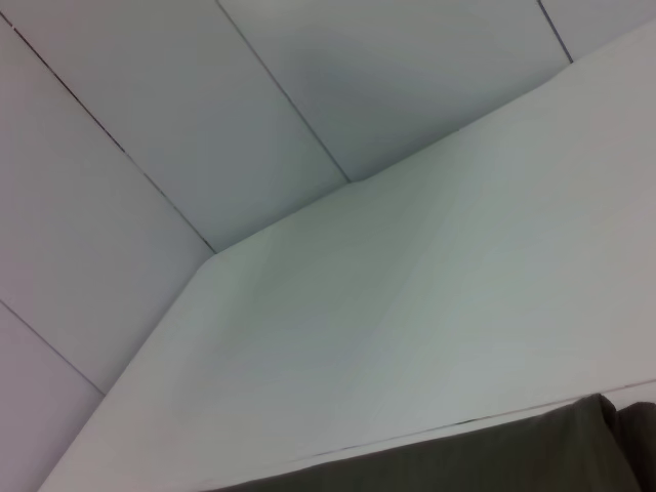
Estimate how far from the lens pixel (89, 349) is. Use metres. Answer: It's roughly 1.051 metres from the lens.
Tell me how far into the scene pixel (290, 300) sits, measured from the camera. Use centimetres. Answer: It's roughly 83.8 centimetres from the lens.
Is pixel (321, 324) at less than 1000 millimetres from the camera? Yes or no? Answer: yes
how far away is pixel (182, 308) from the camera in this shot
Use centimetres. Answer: About 113.5 centimetres.
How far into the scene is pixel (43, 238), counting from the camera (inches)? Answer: Estimated at 41.0 inches.
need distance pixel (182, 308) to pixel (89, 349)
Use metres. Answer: Best guess: 0.170 metres.
